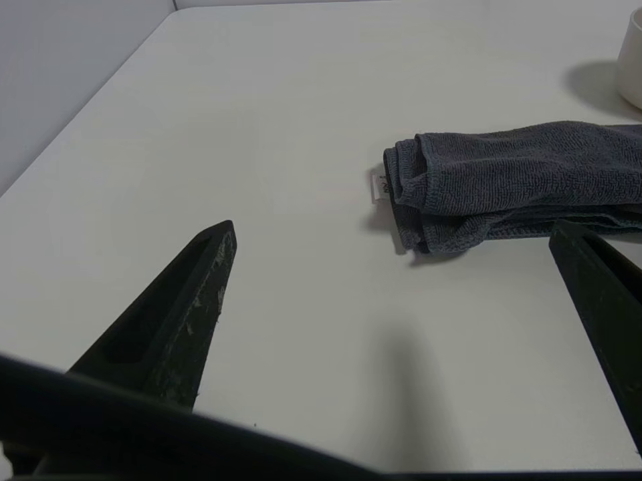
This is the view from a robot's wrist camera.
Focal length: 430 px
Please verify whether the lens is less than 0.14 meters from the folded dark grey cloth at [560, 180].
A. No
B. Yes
A. No
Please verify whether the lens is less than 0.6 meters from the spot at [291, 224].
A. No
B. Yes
B. Yes
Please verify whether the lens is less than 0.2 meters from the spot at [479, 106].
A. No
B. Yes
A. No
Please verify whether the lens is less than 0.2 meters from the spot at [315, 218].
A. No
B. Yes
A. No
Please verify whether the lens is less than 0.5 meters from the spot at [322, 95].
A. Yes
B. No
A. Yes
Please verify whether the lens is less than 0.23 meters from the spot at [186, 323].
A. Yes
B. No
A. Yes
